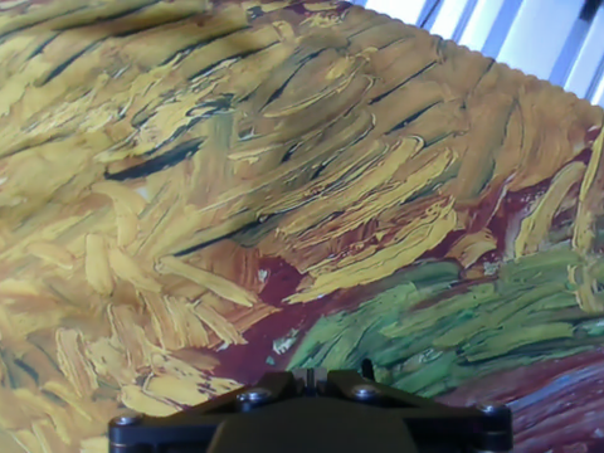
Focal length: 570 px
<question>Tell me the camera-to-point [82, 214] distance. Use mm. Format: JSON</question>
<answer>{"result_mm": 331}</answer>
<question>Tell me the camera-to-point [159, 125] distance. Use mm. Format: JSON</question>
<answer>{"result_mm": 327}</answer>
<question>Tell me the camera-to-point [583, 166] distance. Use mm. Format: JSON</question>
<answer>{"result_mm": 306}</answer>
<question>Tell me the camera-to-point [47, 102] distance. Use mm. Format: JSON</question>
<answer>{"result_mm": 335}</answer>
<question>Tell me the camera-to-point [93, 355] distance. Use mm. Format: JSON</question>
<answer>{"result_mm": 329}</answer>
